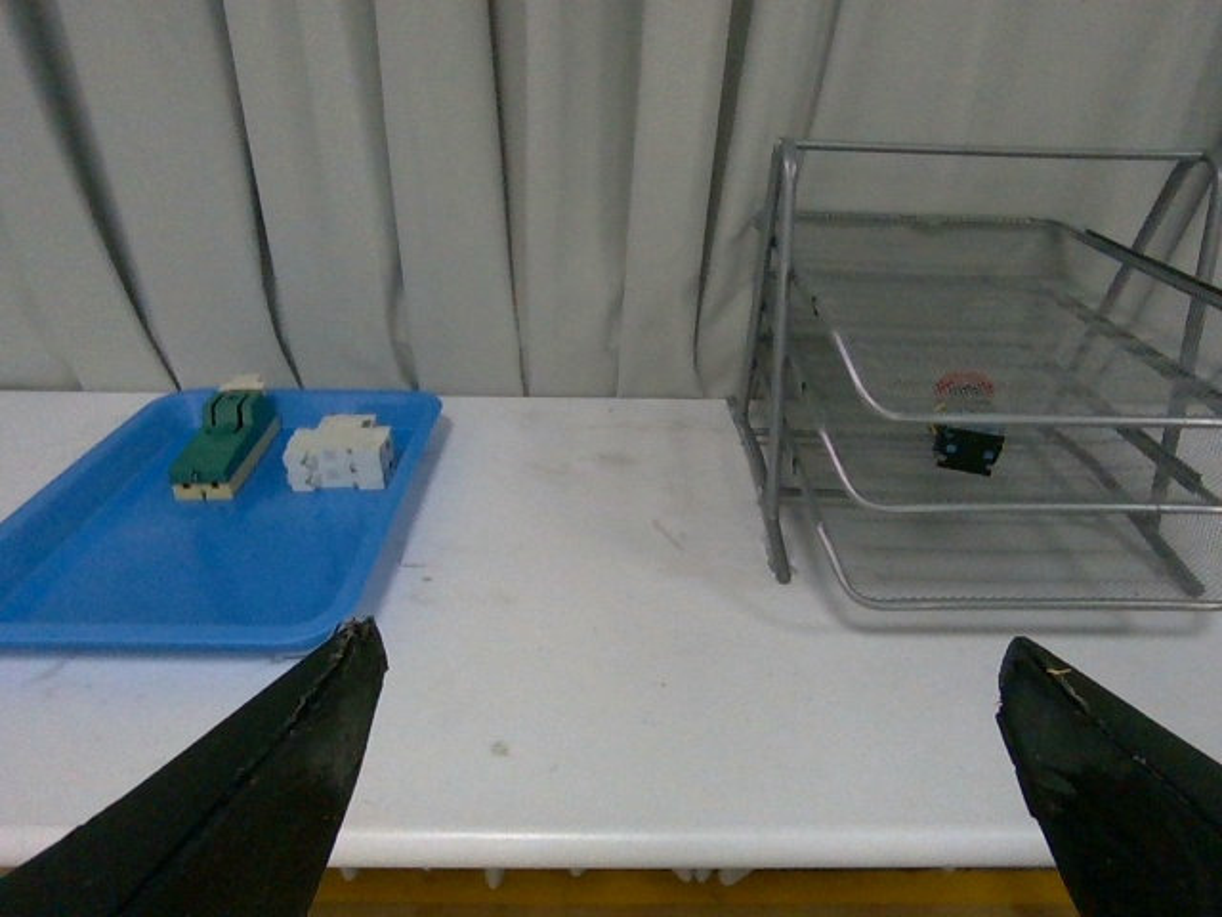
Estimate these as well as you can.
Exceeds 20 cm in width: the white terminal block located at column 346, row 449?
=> nope
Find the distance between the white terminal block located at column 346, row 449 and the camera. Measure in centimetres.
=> Somewhere near 61 cm.
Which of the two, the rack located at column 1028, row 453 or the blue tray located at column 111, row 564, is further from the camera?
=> the rack
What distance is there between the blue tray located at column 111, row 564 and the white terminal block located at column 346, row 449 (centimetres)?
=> Roughly 18 cm.
